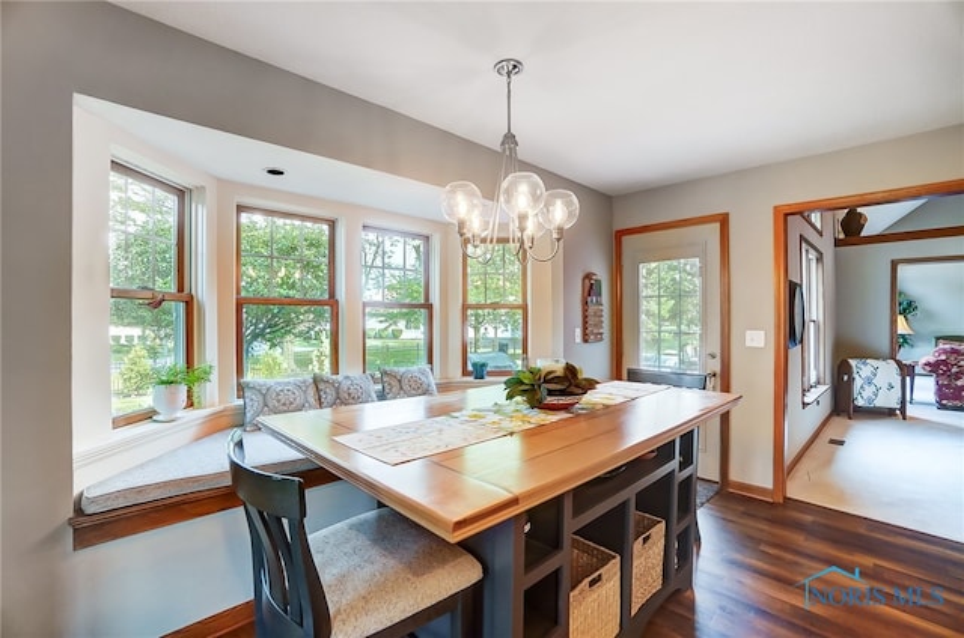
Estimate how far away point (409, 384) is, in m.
2.916
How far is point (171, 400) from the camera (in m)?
2.068
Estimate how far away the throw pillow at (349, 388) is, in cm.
264.5
